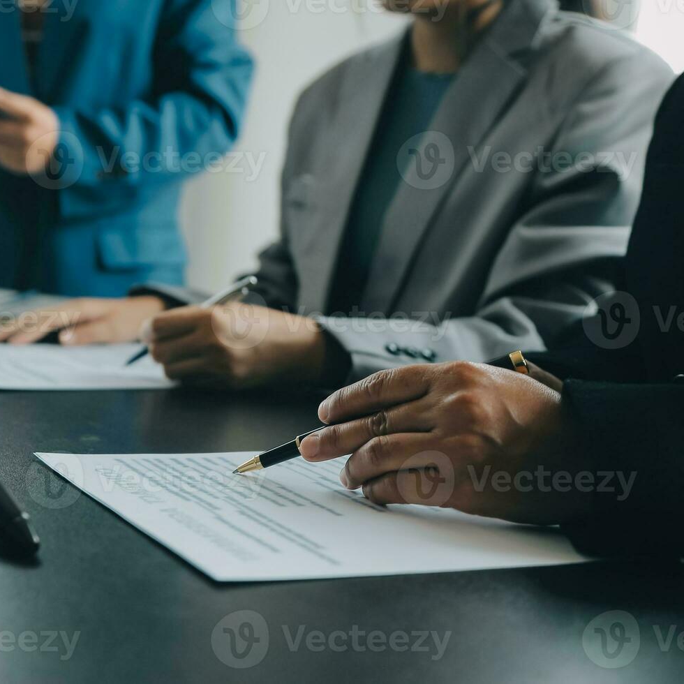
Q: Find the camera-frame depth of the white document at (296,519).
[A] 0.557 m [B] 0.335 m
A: [A]
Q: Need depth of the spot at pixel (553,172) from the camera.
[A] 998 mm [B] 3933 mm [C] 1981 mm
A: [A]
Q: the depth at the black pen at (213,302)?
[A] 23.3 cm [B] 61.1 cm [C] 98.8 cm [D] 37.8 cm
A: [C]
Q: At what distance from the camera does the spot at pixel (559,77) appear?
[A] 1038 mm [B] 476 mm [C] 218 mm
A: [A]
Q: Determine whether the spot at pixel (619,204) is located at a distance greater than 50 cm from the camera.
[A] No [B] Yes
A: [B]
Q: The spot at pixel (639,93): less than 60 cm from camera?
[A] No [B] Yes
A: [A]
